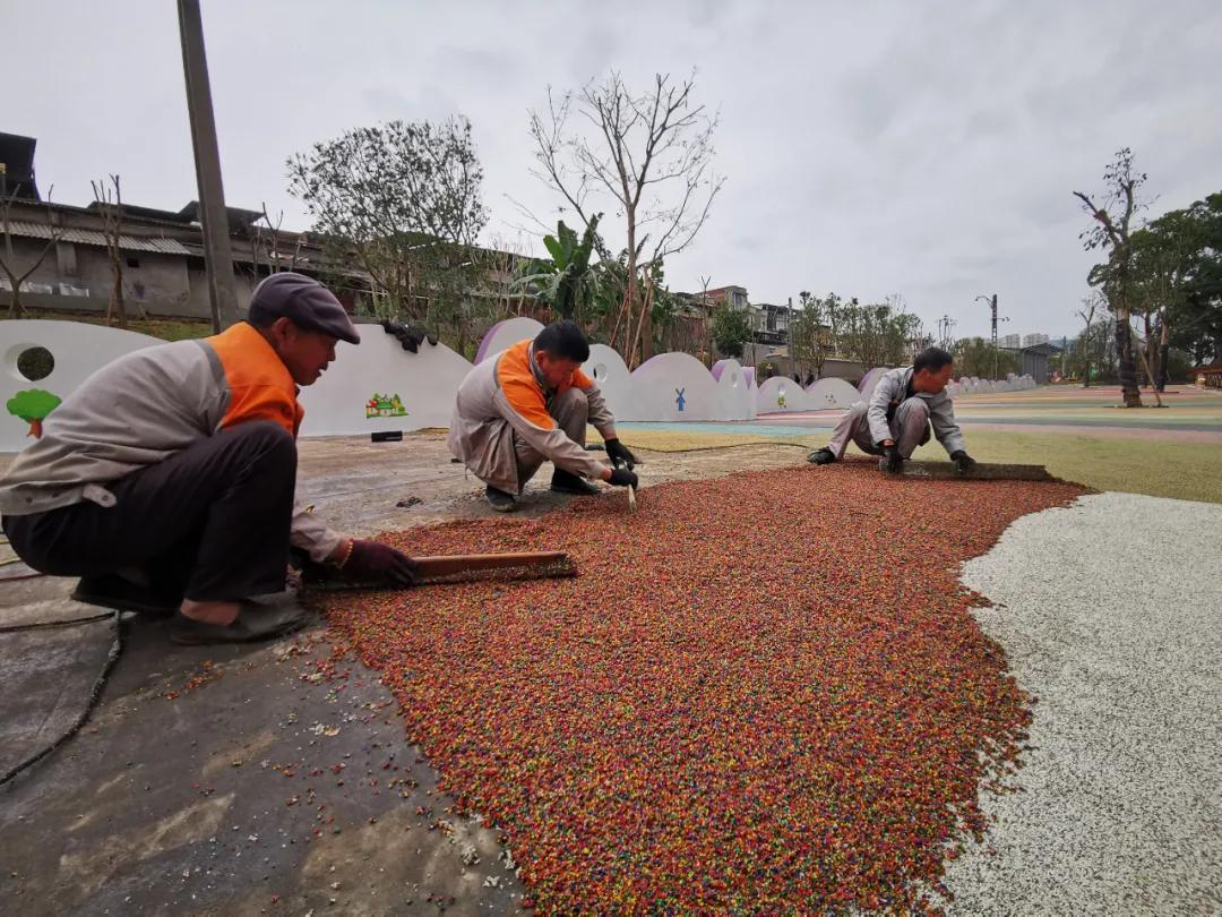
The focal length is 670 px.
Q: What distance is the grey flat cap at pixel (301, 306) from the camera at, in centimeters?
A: about 135.5 cm
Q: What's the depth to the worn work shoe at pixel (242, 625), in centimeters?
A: about 132.0 cm
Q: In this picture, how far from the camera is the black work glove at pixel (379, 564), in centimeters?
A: about 151.3 cm
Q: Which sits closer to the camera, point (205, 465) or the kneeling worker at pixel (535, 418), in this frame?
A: point (205, 465)
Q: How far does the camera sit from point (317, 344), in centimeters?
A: about 139.6 cm
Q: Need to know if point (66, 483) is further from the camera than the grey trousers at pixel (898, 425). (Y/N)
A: N
